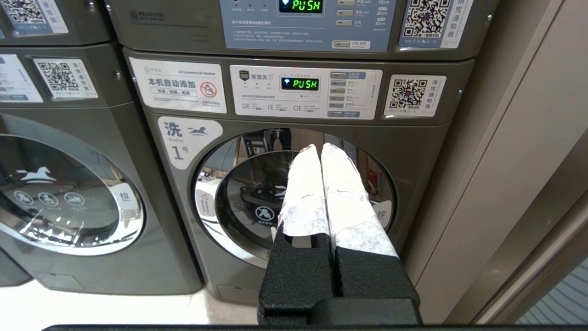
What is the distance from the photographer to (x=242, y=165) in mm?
723

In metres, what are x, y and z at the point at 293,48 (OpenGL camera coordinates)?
(-0.005, 0.204, -0.521)

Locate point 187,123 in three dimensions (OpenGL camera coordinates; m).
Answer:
(-0.235, 0.093, -0.652)

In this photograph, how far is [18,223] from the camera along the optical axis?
0.94 metres

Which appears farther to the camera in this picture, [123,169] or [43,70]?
[123,169]

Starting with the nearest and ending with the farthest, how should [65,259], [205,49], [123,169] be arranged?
[205,49] → [123,169] → [65,259]

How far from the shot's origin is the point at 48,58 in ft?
1.94

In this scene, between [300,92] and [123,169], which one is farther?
[123,169]

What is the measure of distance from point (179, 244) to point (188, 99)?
59.9 cm

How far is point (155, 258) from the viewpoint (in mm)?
1046

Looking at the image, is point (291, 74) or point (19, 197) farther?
point (19, 197)

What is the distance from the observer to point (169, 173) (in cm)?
78.4

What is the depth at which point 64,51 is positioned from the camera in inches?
23.02

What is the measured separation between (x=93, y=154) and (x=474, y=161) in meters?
0.90

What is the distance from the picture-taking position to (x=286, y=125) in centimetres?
62.9

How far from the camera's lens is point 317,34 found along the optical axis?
1.650 ft

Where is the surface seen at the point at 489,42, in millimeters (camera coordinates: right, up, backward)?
(359, 232, -557)

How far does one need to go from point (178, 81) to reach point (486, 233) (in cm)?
79.8

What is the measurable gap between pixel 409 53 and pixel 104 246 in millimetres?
1055

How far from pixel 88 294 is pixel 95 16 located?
44.85 inches

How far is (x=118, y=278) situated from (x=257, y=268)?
568 mm

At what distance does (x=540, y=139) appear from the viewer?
1.922 ft

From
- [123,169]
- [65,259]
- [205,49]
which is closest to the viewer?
[205,49]
